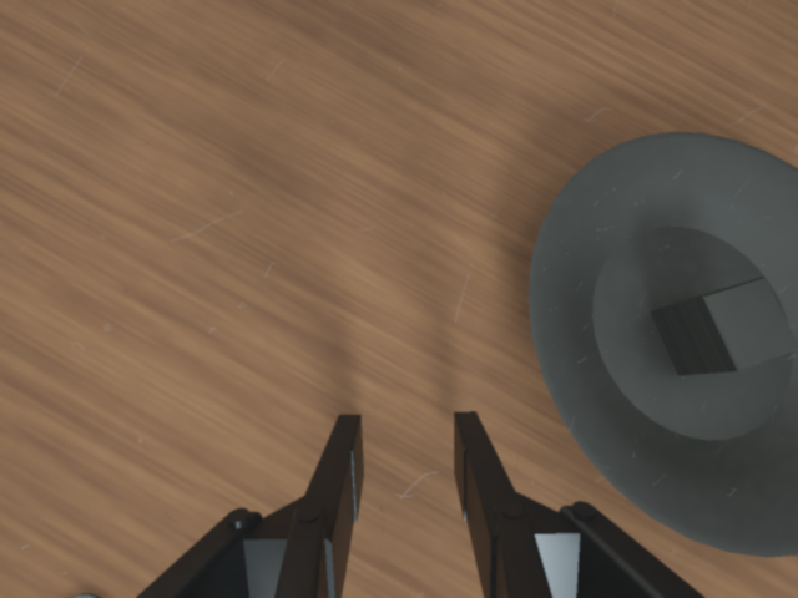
I wonder which is closer to the gripper fingertips, the point at <673, 69> or the plate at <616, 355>. Answer: The plate.
The point at <246, 60> sideways from the fingers: how far? In metres, please. Answer: 0.071 meters left.
I'm trying to aim at the point at <697, 39> — tell me the sideways and up/down shift. In metres, please. Answer: 0.154 meters right and 0.170 meters up.
For pointing straight at the point at <246, 60>, is the needed shift up or down in the camera frame? Answer: Up.
How far does the arm still need to advance before the fingertips are even with the point at <697, 39>? In metres, please. Answer: ~0.113 meters.
How far ahead of the fingertips, along the approach axis, is the point at <246, 60>? In metres, please. Answer: ~0.070 meters.
